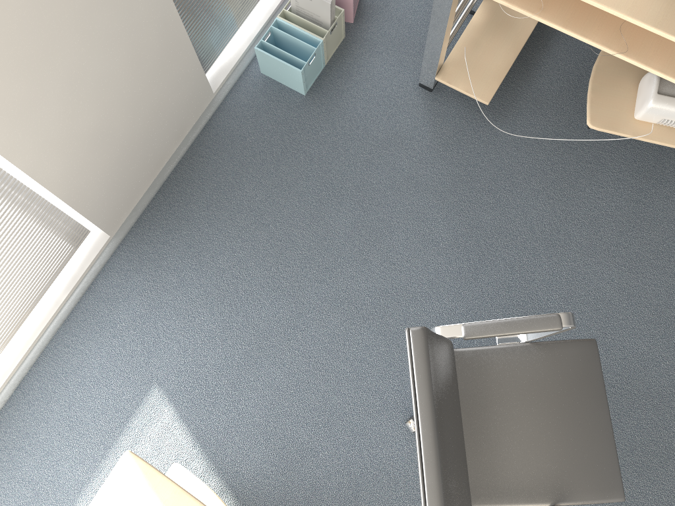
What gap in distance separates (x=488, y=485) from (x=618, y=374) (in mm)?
902

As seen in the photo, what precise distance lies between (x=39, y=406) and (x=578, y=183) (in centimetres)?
246

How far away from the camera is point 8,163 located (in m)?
1.87

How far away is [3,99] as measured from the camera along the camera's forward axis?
1.65 metres

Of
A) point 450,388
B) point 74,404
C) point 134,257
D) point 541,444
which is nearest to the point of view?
point 450,388

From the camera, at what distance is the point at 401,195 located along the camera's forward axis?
8.47 ft

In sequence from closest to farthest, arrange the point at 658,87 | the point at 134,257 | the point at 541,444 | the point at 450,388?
the point at 450,388 → the point at 541,444 → the point at 658,87 → the point at 134,257

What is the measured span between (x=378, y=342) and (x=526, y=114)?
1.24 metres

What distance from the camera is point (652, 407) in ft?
7.56

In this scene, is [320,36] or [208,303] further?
[320,36]

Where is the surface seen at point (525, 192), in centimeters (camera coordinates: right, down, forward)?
(82, -26, 257)

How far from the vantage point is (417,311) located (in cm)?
244

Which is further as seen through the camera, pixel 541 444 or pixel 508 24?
pixel 508 24

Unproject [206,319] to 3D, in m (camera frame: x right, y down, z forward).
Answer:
(-0.55, 0.28, 2.46)

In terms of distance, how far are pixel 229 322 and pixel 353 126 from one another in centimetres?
104

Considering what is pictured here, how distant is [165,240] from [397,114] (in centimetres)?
119

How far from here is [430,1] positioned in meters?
2.85

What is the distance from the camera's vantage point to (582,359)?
1.83 meters

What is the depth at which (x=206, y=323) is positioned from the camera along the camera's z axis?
2.46m

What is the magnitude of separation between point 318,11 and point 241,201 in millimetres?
906

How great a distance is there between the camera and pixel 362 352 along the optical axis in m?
2.40

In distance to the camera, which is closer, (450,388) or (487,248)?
(450,388)

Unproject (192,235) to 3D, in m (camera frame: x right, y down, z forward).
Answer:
(-0.64, -0.08, 2.56)
